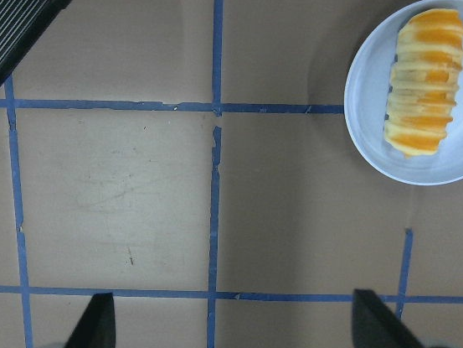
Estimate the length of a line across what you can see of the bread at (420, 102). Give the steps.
Real size ≈ 14.8 cm
Opposite edges: (412, 155), (436, 9)
Apparent size = sqrt((436 - 412)^2 + (155 - 9)^2) = 148 px
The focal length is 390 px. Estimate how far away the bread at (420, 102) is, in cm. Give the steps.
Depth = focal length * real size / apparent size = 390 * 14.8 / 148 = 39.0 cm
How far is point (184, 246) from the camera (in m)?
0.48
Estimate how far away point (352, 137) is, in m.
0.42
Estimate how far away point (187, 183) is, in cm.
46.4
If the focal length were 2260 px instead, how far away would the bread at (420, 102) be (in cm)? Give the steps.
Depth = focal length * real size / apparent size = 2260 * 14.8 / 148 = 226.0 cm
